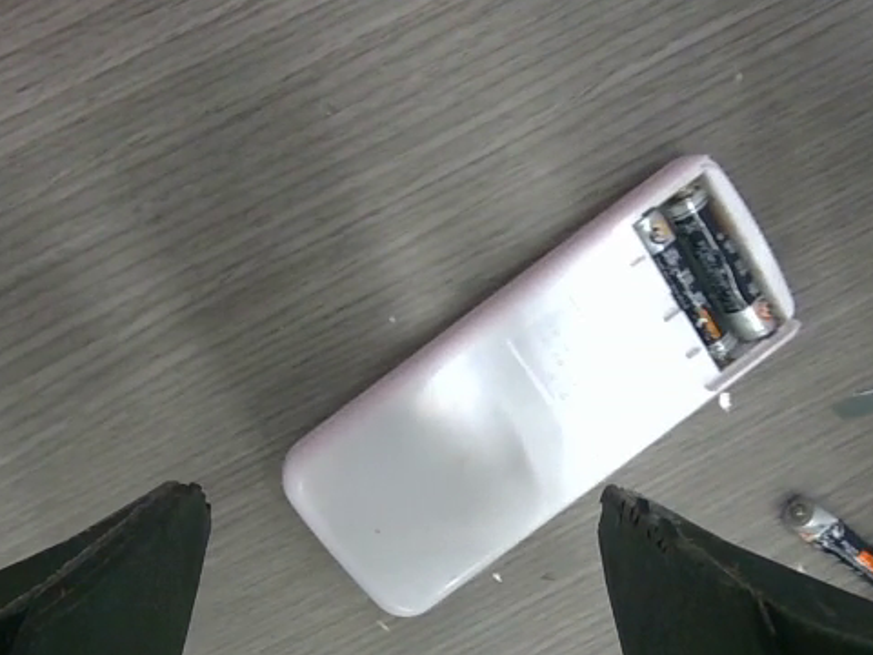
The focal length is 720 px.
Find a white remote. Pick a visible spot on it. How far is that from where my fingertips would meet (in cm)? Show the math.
Where the fingertips would meet: at (402, 501), depth: about 14.9 cm
White remote: at (528, 401), depth: about 18.9 cm
Ahead = object depth - fingertip depth = 18.9 - 14.9 = 4.0 cm
Right of the fingertips: about 3.2 cm
Down from the fingertips: about -2.1 cm
Distance = sqrt(ahead^2 + right^2 + down^2) = sqrt(4.0^2 + 3.2^2 + (-2.1)^2) = 5.5 cm
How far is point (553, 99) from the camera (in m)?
0.173
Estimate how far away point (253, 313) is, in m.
0.174
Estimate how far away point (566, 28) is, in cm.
16.9
